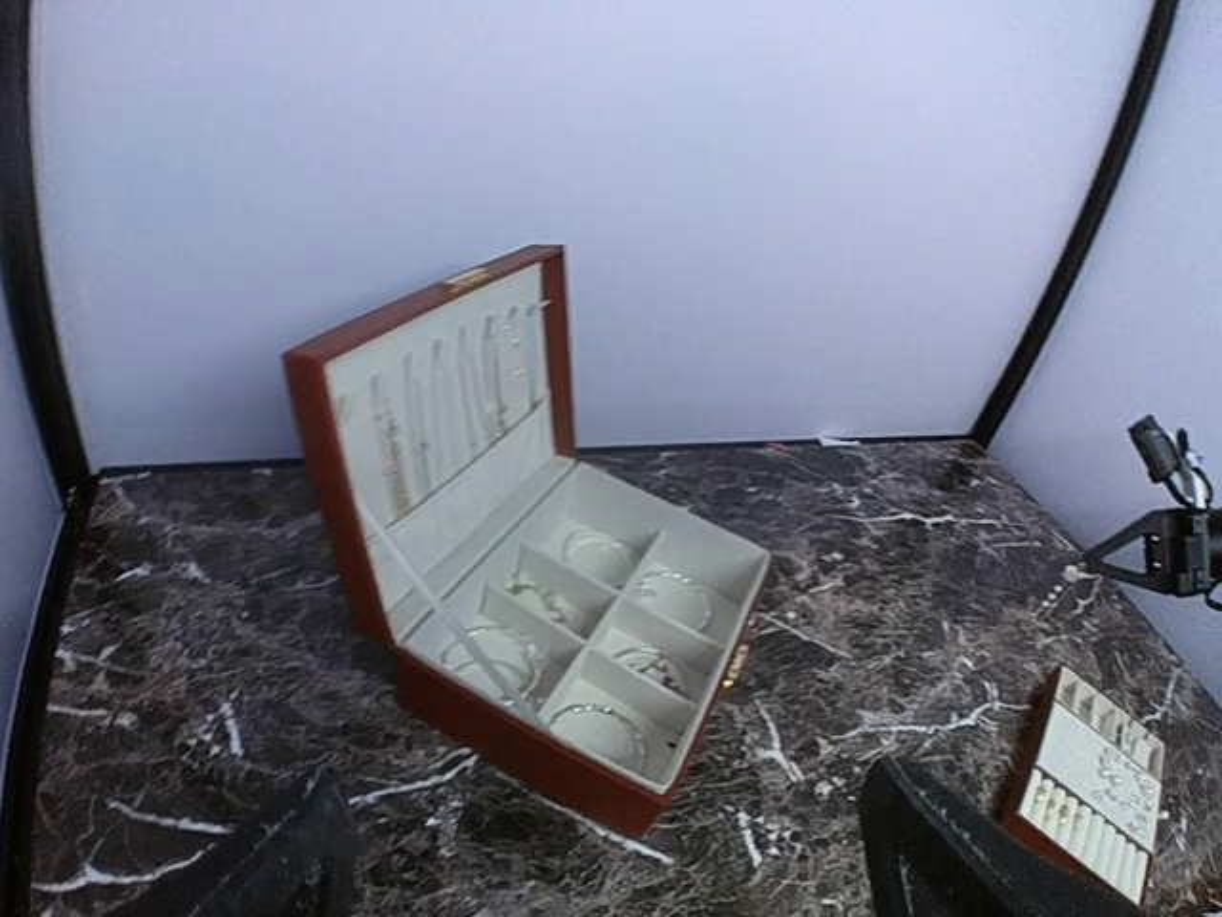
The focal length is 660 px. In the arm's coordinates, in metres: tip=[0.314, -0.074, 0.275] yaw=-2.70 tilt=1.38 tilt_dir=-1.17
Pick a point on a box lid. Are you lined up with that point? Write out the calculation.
Box lid: pixel (430, 402)
Going straight down, the gripper lands: below the picture
Offset right in the picture ≈ -0.077 m
Offset up in the picture ≈ 0.274 m
Picture right, in the arm's axes = (cos(yaw), sin(yaw)) = (cos(-2.70), sin(-2.70)) = (-0.904, -0.427)
Picture up, in the arm's axes = (-sin(yaw), cos(yaw)) = (0.427, -0.904)
Move = offset right × picture right + offset up × picture up = -0.077 × (-0.904, -0.427) + 0.274 × (0.427, -0.904) = (0.187, -0.215) m
Goal = tip + move = (0.314, -0.074) + (0.187, -0.215) = (0.501, -0.289) m
Distance to move = √(0.187² + (-0.215)²) = 0.285 m
Lined up (within 0.02 m)? 0.285 ≥ 0.02, so no
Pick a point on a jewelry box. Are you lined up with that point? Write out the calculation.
Jewelry box: pixel (516, 625)
Going straight down, the gripper lands: below the picture
Offset right in the picture ≈ -0.004 m
Offset up in the picture ≈ 0.243 m
Picture right, in the arm's axes = (cos(yaw), sin(yaw)) = (cos(-2.70), sin(-2.70)) = (-0.904, -0.427)
Picture up, in the arm's axes = (-sin(yaw), cos(yaw)) = (0.427, -0.904)
Move = offset right × picture right + offset up × picture up = -0.004 × (-0.904, -0.427) + 0.243 × (0.427, -0.904) = (0.107, -0.218) m
Goal = tip + move = (0.314, -0.074) + (0.107, -0.218) = (0.421, -0.292) m
Distance to move = √(0.107² + (-0.218)²) = 0.243 m
Lined up (within 0.02 m)? 0.243 ≥ 0.02, so no
